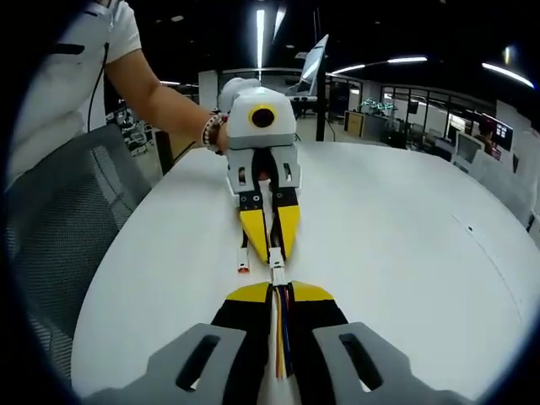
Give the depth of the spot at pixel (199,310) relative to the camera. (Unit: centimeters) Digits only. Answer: 11.8
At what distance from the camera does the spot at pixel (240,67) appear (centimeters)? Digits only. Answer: 491.1
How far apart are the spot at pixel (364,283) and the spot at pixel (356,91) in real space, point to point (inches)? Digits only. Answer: 263.5
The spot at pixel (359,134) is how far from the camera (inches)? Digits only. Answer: 167.7
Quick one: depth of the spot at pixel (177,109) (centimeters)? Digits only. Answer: 24.0
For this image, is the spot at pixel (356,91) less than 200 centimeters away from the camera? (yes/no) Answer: No.
